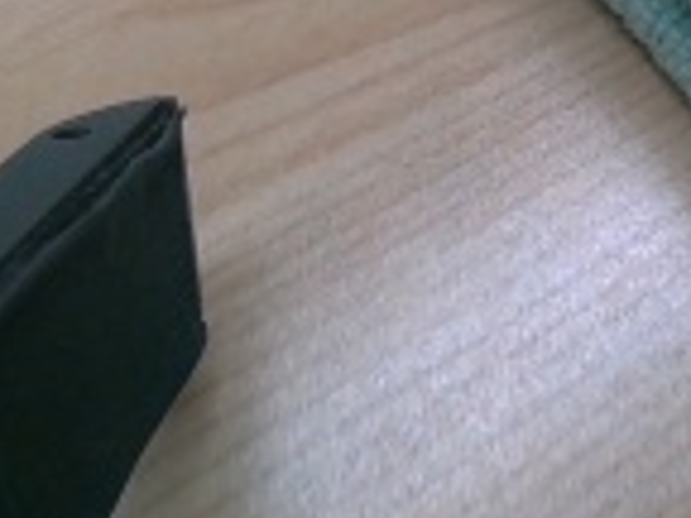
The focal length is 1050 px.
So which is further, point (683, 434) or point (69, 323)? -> Point (683, 434)
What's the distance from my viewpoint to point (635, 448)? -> Roughly 0.102m
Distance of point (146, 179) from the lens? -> Roughly 0.089m
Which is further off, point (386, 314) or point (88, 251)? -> Point (386, 314)
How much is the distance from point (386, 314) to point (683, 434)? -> Roughly 0.033m
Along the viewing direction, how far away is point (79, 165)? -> Roughly 0.086m
